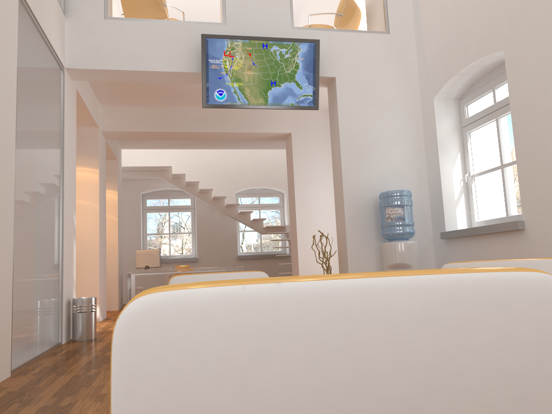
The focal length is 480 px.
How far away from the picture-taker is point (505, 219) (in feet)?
16.6

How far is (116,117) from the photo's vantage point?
7.78 meters

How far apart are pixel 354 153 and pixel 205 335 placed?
519 cm

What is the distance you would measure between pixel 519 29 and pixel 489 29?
18.2 inches

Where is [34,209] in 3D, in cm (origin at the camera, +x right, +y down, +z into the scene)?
(-210, 3, 414)

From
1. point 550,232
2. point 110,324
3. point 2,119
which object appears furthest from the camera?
point 110,324

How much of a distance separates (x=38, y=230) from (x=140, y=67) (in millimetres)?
2266

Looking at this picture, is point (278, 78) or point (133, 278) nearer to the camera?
point (278, 78)

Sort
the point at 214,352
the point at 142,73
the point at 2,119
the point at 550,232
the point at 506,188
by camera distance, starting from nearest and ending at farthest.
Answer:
the point at 214,352
the point at 2,119
the point at 550,232
the point at 506,188
the point at 142,73

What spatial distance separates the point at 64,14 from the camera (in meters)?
5.38

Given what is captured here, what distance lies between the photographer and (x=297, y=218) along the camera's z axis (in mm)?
8131

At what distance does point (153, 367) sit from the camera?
833 mm

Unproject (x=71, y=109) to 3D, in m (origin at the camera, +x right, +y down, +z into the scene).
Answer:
(-2.39, -1.14, 5.59)

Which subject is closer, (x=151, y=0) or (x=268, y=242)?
(x=151, y=0)

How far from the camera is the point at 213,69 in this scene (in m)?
5.47

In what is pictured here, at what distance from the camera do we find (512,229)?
14.4ft

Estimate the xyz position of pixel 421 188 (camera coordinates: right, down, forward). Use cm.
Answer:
(181, -23, 596)

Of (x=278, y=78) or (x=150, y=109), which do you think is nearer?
(x=278, y=78)

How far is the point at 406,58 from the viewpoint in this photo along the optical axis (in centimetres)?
616

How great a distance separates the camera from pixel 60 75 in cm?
519

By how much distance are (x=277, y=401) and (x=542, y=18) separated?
4377 mm

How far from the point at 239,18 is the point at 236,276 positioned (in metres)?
3.28

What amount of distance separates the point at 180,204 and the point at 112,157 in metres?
4.44
